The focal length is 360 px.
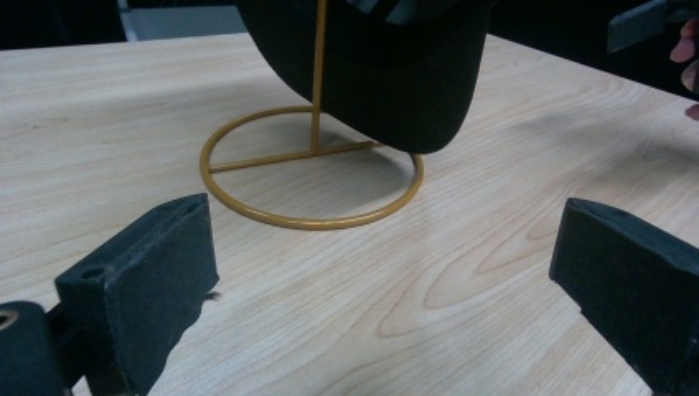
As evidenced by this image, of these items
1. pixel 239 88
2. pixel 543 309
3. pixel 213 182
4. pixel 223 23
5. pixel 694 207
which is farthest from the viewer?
pixel 223 23

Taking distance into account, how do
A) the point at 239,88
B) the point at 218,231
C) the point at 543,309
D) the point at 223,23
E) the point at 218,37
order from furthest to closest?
the point at 223,23
the point at 218,37
the point at 239,88
the point at 218,231
the point at 543,309

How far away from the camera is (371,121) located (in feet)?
0.75

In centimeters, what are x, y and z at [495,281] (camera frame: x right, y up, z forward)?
(7.6, -4.3, 18.7)

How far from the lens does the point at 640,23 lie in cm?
26.8

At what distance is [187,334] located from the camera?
150mm

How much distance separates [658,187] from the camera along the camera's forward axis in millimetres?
276

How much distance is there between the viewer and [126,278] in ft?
0.20

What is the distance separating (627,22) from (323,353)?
1.045 ft

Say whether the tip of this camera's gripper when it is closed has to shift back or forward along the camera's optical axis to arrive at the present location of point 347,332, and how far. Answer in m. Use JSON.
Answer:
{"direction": "forward", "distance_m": 0.043}

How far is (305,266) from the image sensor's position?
0.18 meters

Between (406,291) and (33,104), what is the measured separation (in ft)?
1.13

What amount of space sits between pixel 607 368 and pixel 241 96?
33.7 centimetres

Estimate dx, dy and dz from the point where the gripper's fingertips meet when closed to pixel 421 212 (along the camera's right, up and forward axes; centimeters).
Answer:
(3.6, -0.1, 11.4)

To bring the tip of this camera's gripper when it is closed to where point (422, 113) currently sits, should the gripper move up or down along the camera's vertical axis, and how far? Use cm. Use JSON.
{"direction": "up", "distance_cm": 5.6}

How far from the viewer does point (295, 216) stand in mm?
213

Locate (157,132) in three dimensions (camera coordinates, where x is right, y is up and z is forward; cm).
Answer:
(-15.1, 5.1, 28.0)

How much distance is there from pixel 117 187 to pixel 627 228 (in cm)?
25.2

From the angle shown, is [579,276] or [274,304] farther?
[274,304]

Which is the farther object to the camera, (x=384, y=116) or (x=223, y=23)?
(x=223, y=23)

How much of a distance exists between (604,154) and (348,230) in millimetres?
255

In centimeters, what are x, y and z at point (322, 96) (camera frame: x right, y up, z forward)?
(-1.9, 7.0, 24.7)

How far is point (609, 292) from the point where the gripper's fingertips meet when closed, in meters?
0.06

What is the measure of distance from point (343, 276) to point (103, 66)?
14.69 inches

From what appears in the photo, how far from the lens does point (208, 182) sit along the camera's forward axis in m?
0.23

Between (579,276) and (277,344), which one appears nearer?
(579,276)

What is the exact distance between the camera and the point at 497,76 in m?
0.46
